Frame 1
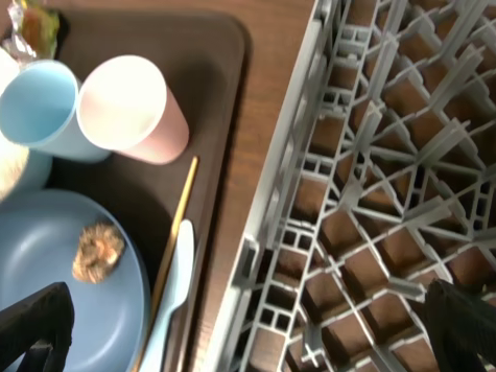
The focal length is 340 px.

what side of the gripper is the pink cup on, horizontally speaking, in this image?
Left

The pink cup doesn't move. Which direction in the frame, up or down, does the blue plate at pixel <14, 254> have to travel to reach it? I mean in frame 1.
Up

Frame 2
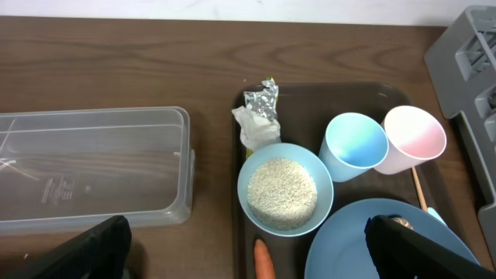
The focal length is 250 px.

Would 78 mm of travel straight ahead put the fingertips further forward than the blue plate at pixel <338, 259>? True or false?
False

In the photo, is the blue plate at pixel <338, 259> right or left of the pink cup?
Left

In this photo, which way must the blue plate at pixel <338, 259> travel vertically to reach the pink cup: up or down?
Up

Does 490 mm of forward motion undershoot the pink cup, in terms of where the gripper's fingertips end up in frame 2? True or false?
False

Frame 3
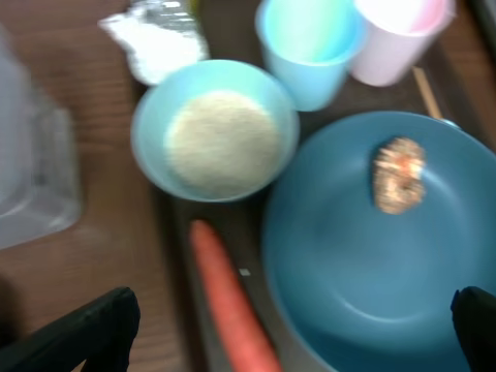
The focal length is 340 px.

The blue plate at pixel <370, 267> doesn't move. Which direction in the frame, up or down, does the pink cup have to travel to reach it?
Down

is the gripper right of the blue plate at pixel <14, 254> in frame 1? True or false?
True

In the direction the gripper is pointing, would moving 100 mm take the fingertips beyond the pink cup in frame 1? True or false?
False

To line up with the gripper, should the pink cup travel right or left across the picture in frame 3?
Left

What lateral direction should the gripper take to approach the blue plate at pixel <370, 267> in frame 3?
Right

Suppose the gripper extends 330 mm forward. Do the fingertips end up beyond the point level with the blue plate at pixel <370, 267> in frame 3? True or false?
True

